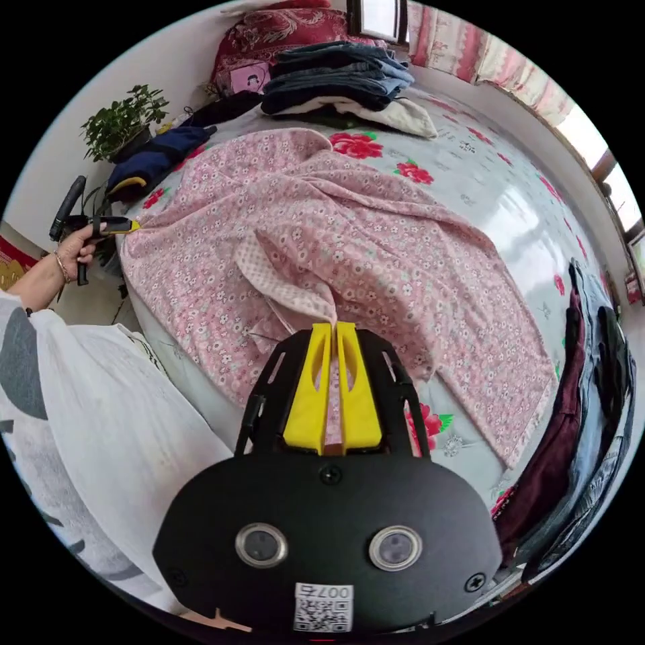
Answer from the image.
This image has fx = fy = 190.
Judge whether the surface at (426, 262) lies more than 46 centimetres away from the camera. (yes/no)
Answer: no
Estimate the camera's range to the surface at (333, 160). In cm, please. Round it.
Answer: 26
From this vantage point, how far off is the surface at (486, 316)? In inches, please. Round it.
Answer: 9
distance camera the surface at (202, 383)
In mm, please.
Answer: 221
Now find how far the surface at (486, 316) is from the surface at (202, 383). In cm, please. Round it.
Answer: 42
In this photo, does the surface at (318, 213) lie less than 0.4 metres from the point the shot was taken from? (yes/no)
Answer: yes
